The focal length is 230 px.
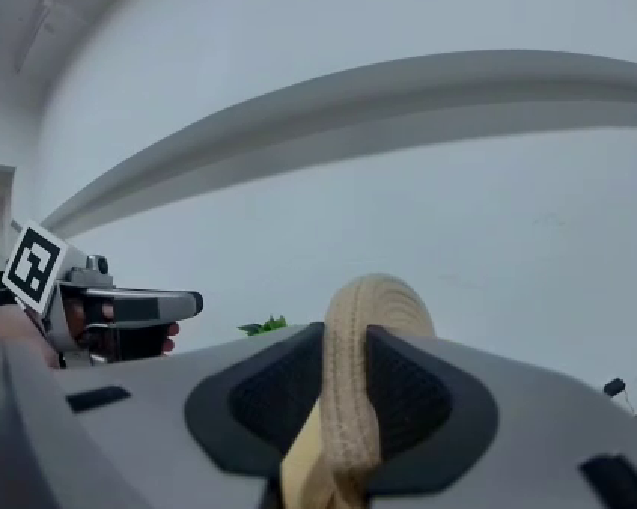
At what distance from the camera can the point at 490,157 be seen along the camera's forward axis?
476 mm

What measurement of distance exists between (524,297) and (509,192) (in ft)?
1.00

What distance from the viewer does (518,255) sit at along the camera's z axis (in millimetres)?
491

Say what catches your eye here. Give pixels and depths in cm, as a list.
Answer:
- beige slipper (365,344): 11.7 cm

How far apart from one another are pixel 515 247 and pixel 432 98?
0.48m

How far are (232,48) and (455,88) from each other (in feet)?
2.19

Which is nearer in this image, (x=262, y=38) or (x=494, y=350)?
(x=262, y=38)

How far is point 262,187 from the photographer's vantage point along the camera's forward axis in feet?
2.24

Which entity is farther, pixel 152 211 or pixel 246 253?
pixel 152 211

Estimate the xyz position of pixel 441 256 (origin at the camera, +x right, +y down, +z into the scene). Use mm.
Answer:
(327, 14, 557)

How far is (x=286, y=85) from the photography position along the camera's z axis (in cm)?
45.0

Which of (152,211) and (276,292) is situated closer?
(276,292)

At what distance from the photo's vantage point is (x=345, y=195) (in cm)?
61.0

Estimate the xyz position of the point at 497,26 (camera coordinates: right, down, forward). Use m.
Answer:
(0.419, -0.527, 0.270)

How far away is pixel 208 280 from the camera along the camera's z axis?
79.5 cm

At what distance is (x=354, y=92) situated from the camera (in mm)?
501

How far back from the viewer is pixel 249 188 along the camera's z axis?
69.8 cm

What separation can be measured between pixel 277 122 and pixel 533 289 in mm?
914
